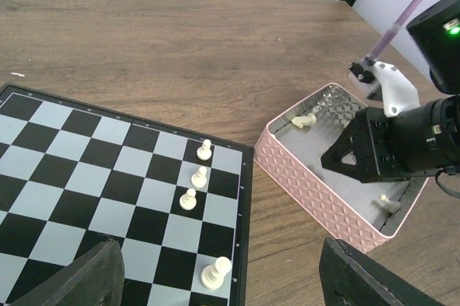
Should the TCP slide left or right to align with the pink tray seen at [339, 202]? right
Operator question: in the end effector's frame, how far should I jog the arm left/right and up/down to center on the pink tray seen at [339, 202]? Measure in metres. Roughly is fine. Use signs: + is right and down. [0.12, 0.11]
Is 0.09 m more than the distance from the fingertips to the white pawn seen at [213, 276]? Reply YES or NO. NO
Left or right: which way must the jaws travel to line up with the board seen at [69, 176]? left
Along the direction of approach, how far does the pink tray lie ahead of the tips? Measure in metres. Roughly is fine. 0.18
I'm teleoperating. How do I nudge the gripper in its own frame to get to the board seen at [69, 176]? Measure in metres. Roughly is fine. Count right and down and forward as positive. [-0.14, 0.07, 0.17]
